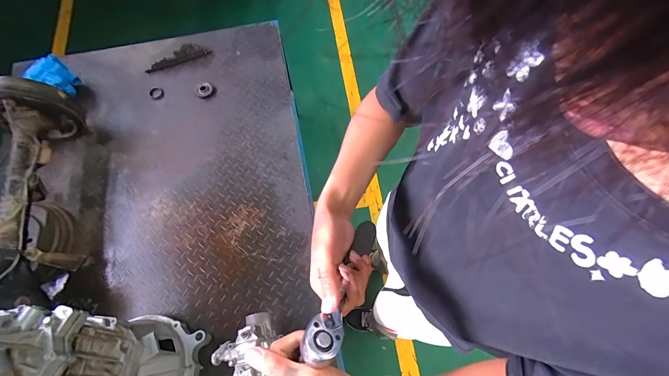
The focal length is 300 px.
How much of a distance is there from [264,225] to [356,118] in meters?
0.606

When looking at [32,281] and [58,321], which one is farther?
[32,281]

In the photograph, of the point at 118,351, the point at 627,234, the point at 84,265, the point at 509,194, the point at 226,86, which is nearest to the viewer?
the point at 627,234

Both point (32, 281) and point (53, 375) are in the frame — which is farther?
point (32, 281)

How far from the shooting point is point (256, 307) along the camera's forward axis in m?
0.901

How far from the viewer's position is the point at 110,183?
3.449 feet

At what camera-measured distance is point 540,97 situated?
230 mm

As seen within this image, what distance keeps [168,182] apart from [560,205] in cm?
114.5

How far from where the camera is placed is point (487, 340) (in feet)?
1.249

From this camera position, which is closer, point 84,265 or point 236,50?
point 84,265

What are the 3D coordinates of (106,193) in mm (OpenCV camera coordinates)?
(-813, 20, 1064)

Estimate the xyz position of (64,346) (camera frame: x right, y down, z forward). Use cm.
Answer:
(-48.7, 28.6, 53.8)

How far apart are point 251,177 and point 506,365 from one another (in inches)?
34.95

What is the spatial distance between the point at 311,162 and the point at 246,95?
0.650 m

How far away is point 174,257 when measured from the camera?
96.5cm

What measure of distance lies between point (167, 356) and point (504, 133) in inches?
35.23

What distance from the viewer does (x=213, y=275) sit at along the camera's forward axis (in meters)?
0.944

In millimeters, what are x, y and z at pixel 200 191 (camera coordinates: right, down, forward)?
(-475, 11, 1059)

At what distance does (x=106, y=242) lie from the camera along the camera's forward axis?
3.304 feet

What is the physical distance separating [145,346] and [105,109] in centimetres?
94.3

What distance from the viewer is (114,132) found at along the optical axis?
1160 mm

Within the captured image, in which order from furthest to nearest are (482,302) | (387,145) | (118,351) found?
(118,351) → (387,145) → (482,302)

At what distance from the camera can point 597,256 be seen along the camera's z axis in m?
0.217
